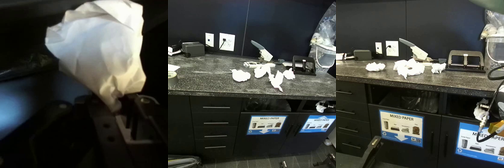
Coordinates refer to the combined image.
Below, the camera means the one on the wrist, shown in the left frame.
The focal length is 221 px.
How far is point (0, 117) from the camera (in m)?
0.537
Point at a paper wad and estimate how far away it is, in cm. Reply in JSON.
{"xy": [99, 44], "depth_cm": 12.9}
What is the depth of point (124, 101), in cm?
14.7
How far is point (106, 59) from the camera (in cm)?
12.7
